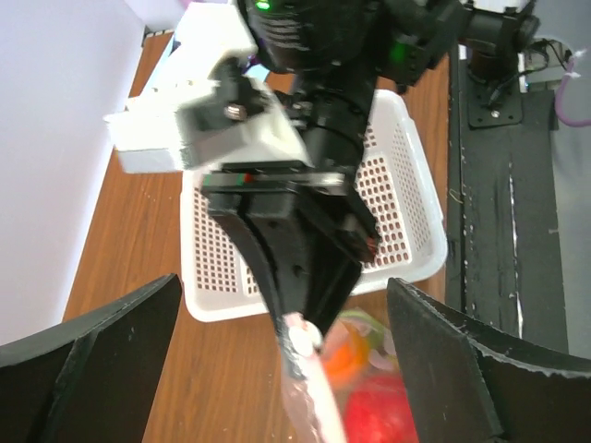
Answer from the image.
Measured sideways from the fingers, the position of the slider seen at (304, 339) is 10 millimeters right.
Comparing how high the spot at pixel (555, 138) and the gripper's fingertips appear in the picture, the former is higher.
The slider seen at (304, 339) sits 190 millimeters from the camera.
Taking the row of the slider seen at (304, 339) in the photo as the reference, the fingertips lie above it.
